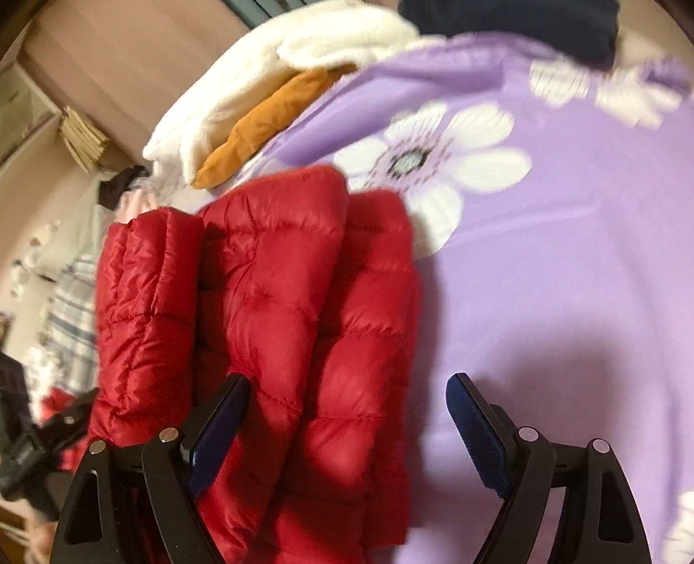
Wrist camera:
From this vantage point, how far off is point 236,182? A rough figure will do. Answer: About 433 millimetres.
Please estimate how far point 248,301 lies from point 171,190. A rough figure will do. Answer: About 804 millimetres.
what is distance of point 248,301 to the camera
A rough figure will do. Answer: About 133 millimetres.
